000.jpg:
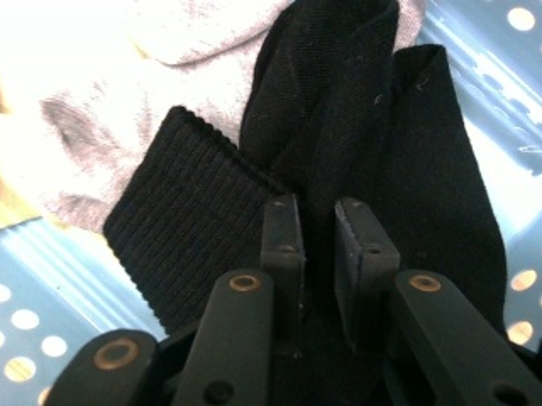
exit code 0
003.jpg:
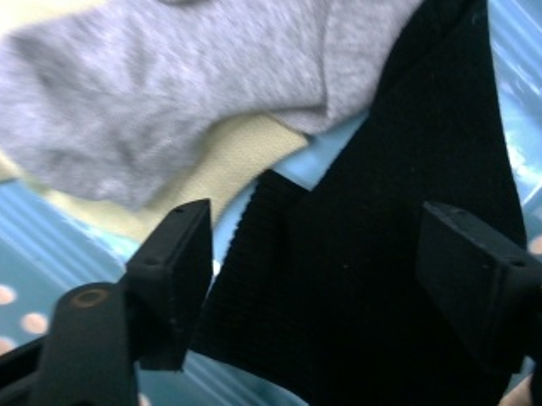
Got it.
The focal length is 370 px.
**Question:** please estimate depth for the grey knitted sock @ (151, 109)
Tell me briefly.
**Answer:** Estimated at 10.9 cm.

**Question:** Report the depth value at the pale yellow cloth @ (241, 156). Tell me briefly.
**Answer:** Close to 12.7 cm.

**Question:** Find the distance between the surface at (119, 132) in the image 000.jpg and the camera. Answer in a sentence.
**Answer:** I'd estimate 12.7 cm.

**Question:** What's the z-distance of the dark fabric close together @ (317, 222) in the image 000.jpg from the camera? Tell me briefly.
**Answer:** 9.8 cm.

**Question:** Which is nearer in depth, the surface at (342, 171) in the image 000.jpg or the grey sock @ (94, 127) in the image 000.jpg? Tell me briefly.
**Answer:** Looks like the surface at (342, 171) in the image 000.jpg.

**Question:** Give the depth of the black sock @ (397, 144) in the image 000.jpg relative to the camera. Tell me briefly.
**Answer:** Maybe 10.7 cm.

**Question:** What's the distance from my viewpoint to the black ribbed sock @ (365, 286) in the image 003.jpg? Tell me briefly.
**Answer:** Looks like 11.3 cm.

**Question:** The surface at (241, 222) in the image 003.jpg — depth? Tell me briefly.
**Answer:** Estimated at 13.3 cm.

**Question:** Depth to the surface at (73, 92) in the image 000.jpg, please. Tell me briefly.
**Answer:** 12.9 cm.

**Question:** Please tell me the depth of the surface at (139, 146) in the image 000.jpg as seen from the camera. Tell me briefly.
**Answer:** 12.6 cm.

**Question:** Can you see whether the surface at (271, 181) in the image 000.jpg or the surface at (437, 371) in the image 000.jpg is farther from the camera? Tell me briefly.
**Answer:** The surface at (271, 181) in the image 000.jpg, I'd say.

